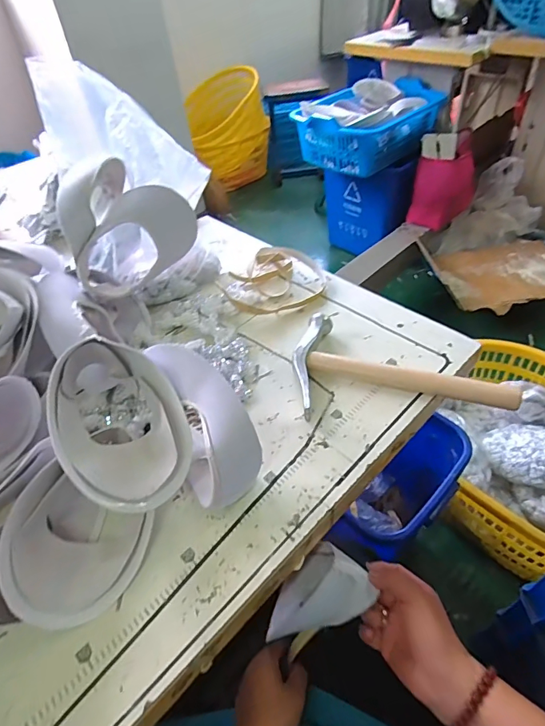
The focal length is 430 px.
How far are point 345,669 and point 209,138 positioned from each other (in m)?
2.448

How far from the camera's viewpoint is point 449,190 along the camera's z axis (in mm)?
1600

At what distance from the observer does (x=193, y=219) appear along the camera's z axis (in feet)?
1.760

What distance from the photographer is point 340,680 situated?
452mm

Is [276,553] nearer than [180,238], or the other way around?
[276,553]

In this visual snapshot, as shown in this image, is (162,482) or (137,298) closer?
(162,482)

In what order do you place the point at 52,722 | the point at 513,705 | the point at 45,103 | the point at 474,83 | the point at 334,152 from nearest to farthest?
the point at 52,722 < the point at 513,705 < the point at 45,103 < the point at 334,152 < the point at 474,83

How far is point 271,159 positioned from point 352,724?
268.3 centimetres

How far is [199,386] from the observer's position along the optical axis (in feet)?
1.264

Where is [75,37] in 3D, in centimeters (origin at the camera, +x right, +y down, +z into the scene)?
(-69.9, -115.2, 150.9)

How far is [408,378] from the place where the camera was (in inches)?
18.24

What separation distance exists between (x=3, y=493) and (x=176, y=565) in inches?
5.87

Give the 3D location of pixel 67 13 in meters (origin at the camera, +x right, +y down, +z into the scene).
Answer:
(-0.701, -1.197, 1.459)

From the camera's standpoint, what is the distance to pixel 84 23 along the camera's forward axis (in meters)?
1.493

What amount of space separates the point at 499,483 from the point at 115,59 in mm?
1898

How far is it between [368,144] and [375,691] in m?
1.466

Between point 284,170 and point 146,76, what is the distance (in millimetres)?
951

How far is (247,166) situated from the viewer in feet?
8.498

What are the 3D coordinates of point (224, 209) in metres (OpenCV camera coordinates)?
(-0.262, -0.842, 2.342)

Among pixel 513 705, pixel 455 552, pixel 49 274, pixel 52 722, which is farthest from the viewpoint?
pixel 455 552

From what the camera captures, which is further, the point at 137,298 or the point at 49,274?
the point at 137,298

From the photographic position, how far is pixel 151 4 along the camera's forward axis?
1.579 metres

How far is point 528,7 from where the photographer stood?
1.288m
